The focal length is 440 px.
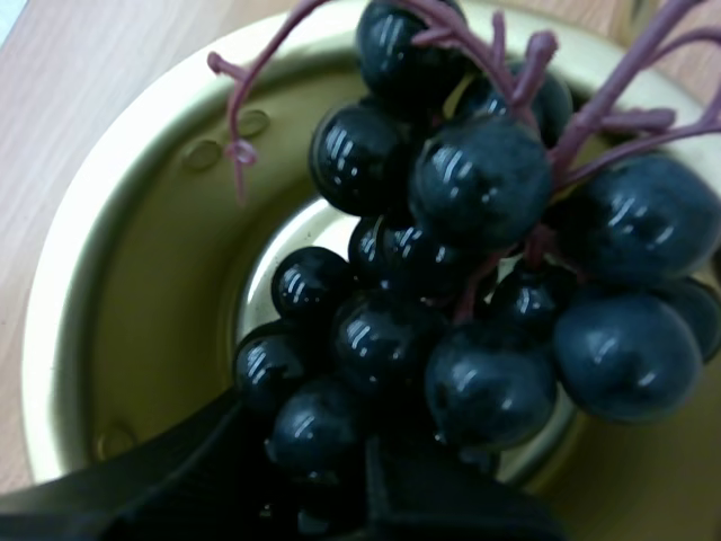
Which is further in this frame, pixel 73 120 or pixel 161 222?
pixel 73 120

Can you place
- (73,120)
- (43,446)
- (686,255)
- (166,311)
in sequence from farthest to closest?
(73,120) > (166,311) > (43,446) > (686,255)

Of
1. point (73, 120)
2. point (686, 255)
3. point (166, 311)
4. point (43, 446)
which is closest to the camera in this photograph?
point (686, 255)

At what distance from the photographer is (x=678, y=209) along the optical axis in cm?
6.6

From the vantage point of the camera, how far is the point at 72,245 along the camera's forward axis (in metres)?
0.099

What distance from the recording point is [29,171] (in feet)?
0.608

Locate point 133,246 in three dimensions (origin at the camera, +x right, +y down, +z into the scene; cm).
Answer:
(-5.9, -0.7, 11.1)

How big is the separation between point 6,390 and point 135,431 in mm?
118

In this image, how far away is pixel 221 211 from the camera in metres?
0.131

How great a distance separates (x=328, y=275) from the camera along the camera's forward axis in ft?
0.337

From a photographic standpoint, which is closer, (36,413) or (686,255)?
(686,255)

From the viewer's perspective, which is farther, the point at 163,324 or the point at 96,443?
the point at 163,324

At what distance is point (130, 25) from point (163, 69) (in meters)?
0.024

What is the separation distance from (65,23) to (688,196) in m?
0.228

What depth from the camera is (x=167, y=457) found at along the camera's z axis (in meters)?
0.069

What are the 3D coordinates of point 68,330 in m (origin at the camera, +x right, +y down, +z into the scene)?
(-0.070, 0.013, 0.101)

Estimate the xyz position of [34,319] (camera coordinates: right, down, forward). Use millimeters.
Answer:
(-77, 11, 100)

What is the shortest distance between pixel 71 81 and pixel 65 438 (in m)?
0.152

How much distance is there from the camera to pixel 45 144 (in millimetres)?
183

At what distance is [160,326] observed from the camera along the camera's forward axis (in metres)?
0.129

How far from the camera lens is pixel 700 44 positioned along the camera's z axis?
0.139 m

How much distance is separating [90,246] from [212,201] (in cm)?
3.4

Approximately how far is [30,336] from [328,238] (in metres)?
0.091
